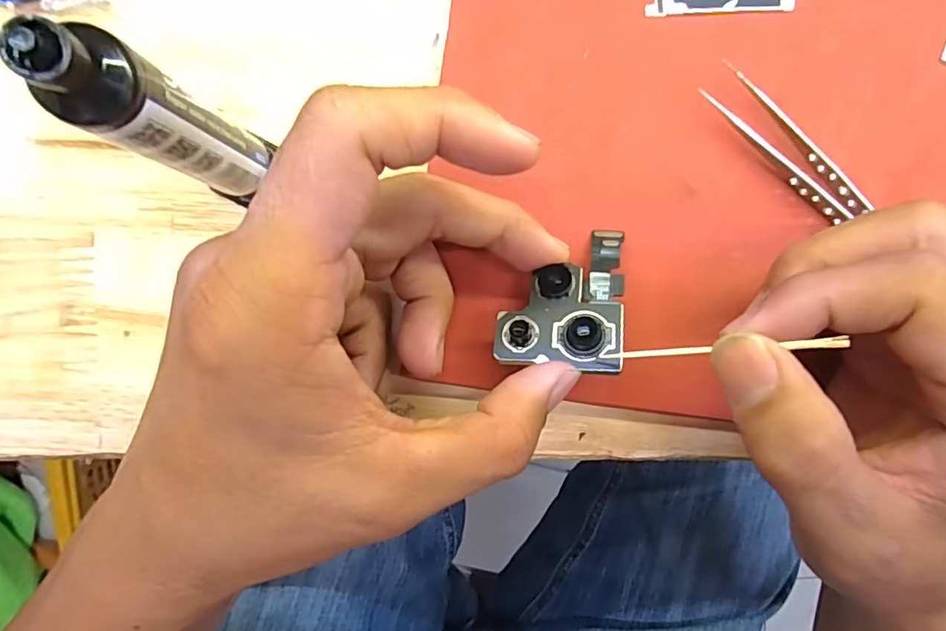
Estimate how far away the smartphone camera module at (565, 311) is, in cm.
17.1
